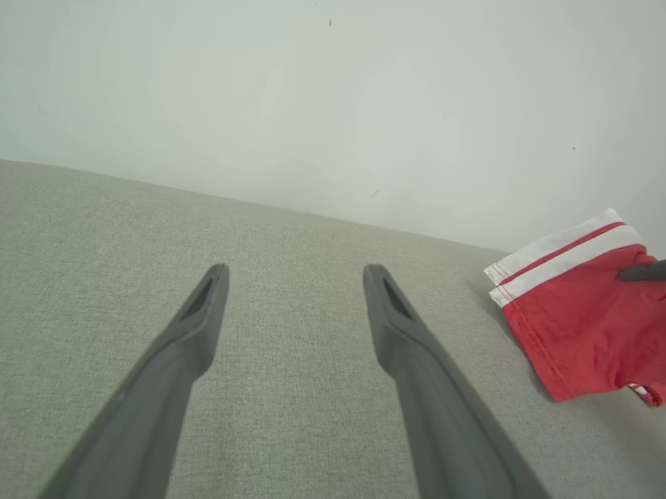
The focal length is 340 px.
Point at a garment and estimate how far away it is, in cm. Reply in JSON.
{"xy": [596, 326], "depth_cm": 29.0}
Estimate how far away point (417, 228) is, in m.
0.704
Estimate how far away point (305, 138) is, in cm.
56.9
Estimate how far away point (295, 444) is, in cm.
19.5
